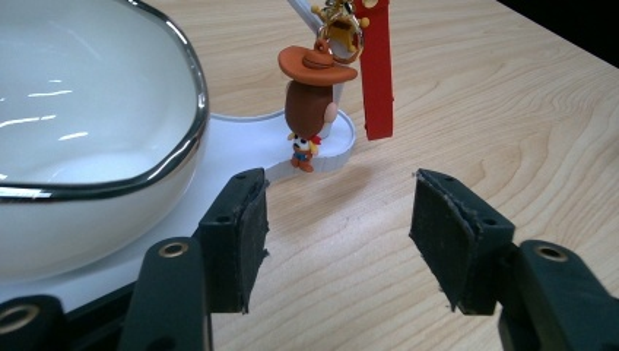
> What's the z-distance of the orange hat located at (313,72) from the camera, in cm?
I'd estimate 15.1 centimeters.
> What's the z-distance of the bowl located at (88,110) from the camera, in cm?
I'd estimate 17.1 centimeters.
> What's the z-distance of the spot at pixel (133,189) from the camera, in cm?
I'd estimate 10.9 centimeters.
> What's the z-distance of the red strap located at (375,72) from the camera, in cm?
I'd estimate 17.7 centimeters.
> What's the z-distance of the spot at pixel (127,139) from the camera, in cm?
I'd estimate 18.4 centimeters.
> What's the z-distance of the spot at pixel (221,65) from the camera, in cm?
I'd estimate 28.1 centimeters.
